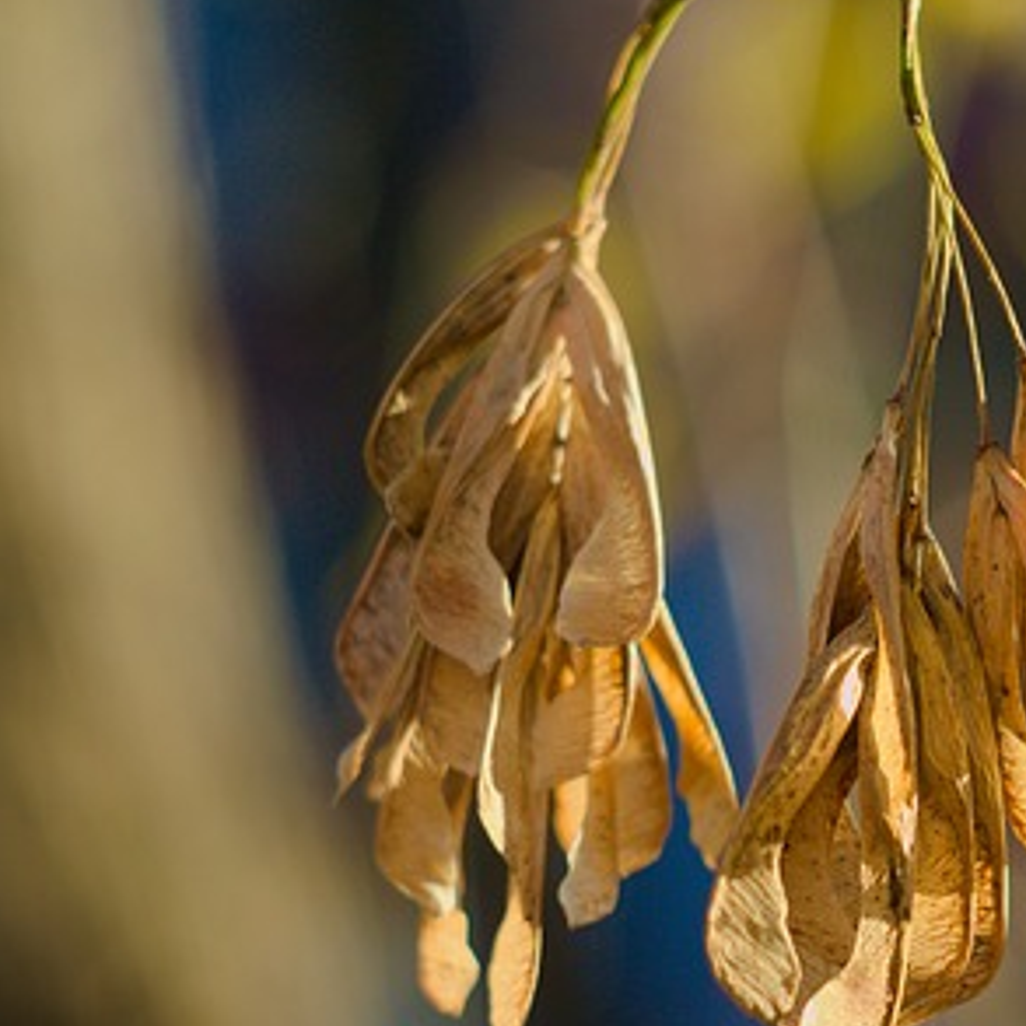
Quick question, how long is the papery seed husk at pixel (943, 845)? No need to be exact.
My estimate is 3 centimeters.
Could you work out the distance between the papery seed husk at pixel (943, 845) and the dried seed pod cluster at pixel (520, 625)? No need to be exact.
My estimate is 4 centimeters.
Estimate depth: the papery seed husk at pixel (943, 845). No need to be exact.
About 31 centimeters.
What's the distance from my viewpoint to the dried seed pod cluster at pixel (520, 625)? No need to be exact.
That's 33 centimeters.
